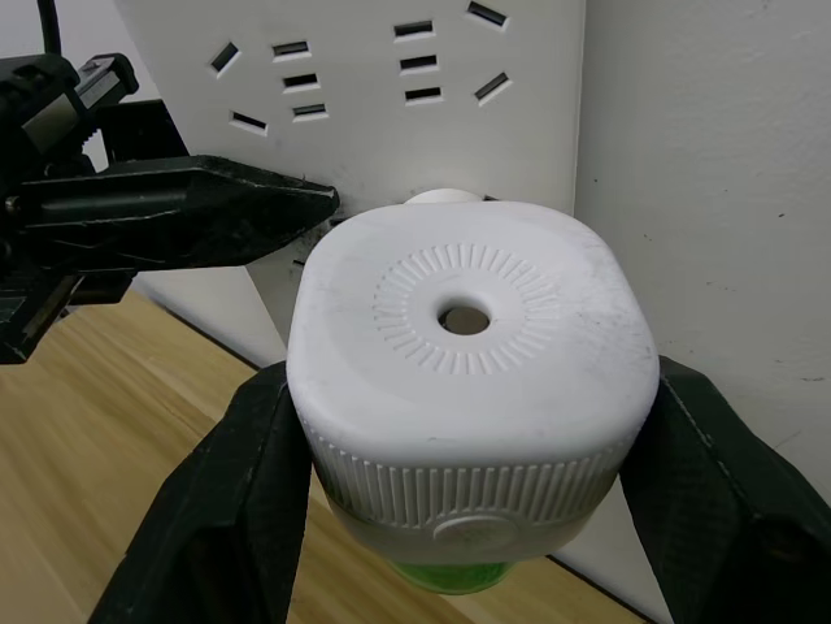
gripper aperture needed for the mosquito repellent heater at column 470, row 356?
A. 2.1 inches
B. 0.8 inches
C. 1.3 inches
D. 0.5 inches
A. 2.1 inches
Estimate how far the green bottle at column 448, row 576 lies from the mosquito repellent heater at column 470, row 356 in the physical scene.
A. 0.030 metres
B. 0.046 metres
B. 0.046 metres
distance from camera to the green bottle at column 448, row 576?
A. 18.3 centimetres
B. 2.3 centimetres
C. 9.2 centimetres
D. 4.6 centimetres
C. 9.2 centimetres
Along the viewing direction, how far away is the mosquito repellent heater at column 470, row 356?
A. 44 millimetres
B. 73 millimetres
B. 73 millimetres
